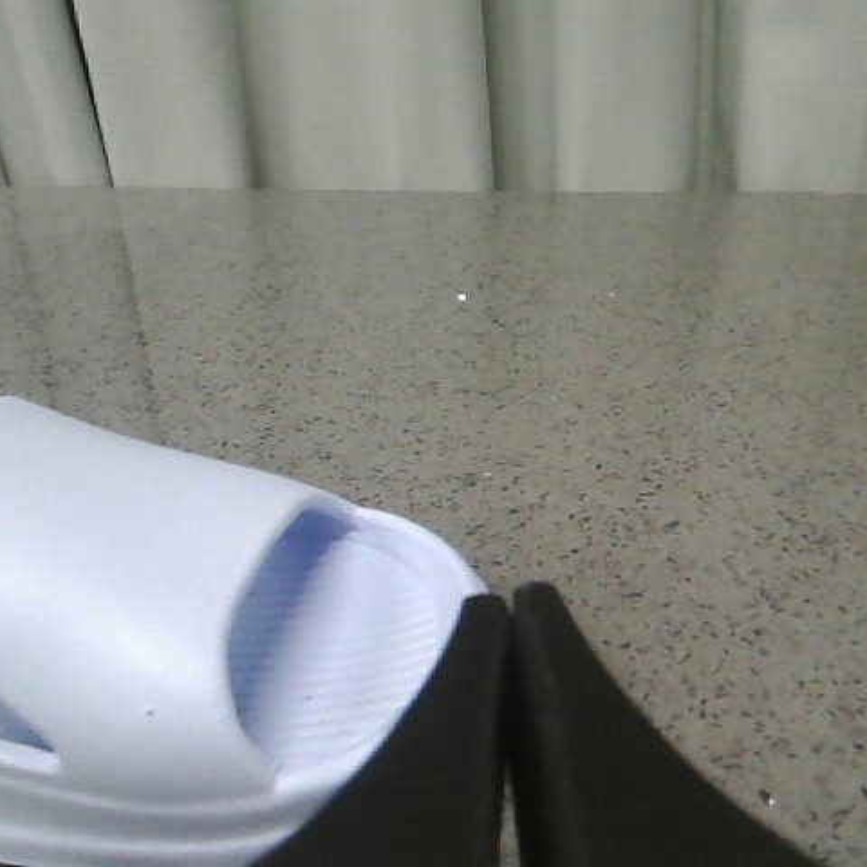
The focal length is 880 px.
- Align with the slipper @ (177, 642): left or right? Answer in a sentence.
- Relative to the gripper, the slipper @ (177, 642) is on the left.
- Compute the distance along the gripper's forward axis from the finger tips to the slipper @ (177, 642). (Unit: cm) A rough figure will do. Answer in a sentence.
- Projected onto the approach axis, the distance from the fingertips to the slipper @ (177, 642) comes to 4cm.
